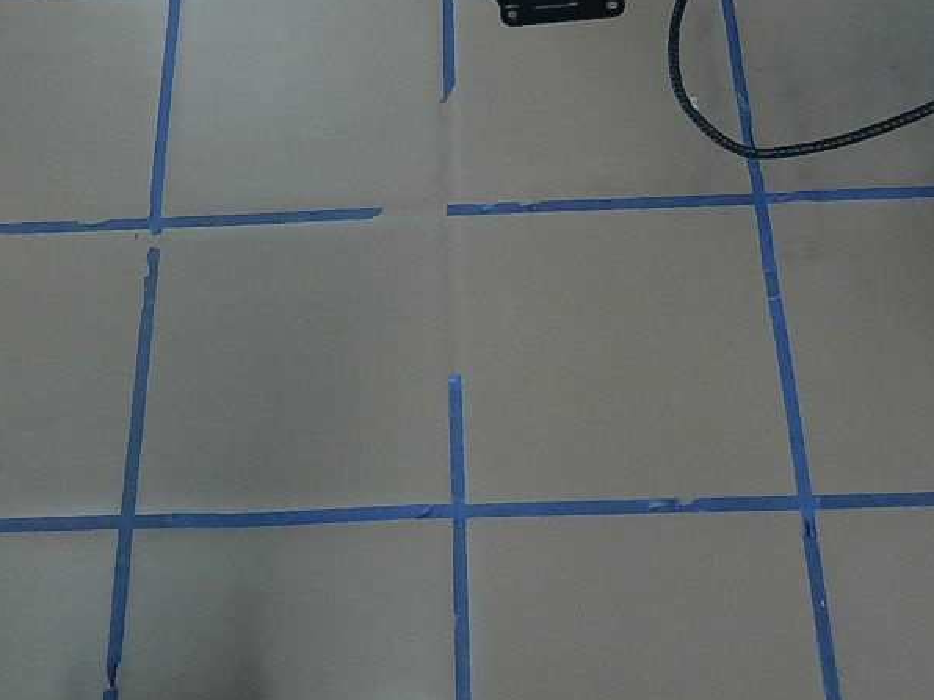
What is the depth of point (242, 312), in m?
0.859
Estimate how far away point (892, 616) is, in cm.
74.2
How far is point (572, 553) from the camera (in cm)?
77.1
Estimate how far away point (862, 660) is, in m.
0.731
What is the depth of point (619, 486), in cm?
78.8
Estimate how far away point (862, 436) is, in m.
0.795
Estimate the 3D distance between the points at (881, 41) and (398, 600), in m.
0.603
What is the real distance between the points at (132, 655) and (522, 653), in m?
0.269
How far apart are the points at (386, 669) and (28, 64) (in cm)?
59.1
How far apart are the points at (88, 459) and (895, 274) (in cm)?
62.8
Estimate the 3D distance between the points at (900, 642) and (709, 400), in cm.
20.1
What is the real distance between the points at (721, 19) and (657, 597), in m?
0.484
